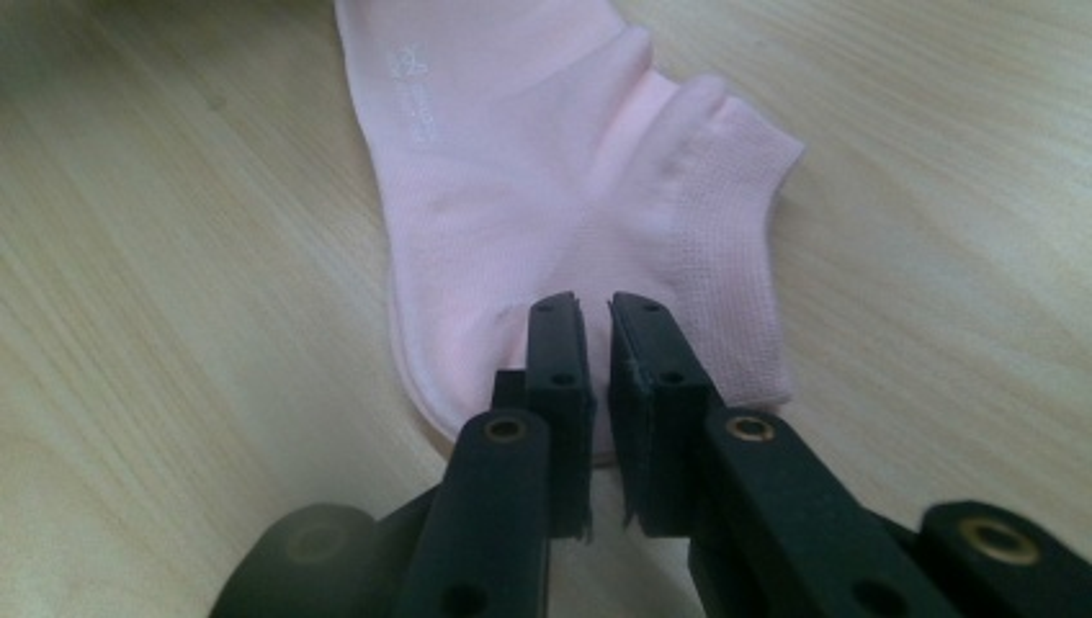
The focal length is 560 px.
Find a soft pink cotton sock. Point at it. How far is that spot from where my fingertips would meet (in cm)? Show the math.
Where the fingertips would meet: pixel (589, 341), depth ~ 11.2 cm
Soft pink cotton sock: pixel (580, 176), depth ~ 13.5 cm
Ahead = object depth - fingertip depth = 13.5 - 11.2 = 2.3 cm
Right of the fingertips ~ 0.0 cm
Down from the fingertips ~ -3.8 cm
Straight-line distance = sqrt(ahead**2 + right**2 + down**2) = sqrt(2.3**2 + 0.0**2 + (-3.8)**2) = 4.4 cm
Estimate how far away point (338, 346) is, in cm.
12.3
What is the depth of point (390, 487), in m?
0.107
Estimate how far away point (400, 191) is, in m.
0.132
